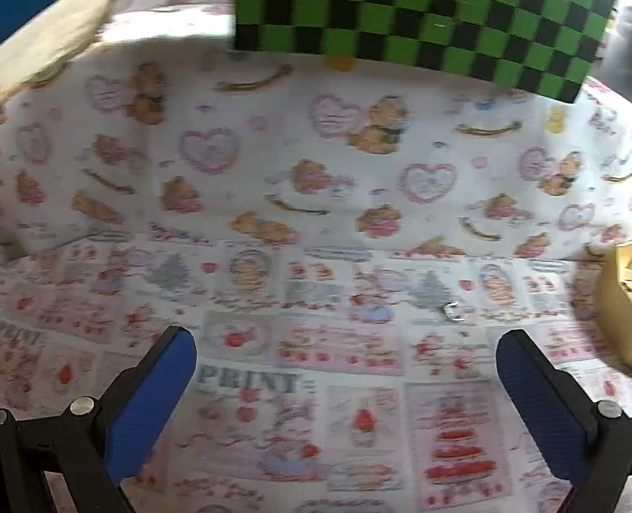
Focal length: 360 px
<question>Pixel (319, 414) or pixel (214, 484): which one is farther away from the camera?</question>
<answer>pixel (319, 414)</answer>
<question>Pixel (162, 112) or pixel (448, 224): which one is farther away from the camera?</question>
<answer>pixel (448, 224)</answer>
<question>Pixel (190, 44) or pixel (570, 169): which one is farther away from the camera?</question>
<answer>pixel (570, 169)</answer>
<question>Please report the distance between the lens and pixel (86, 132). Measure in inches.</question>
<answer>7.1</answer>
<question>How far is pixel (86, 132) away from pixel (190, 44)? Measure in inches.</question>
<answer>3.6</answer>
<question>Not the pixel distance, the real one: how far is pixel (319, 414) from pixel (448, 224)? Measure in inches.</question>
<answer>6.0</answer>
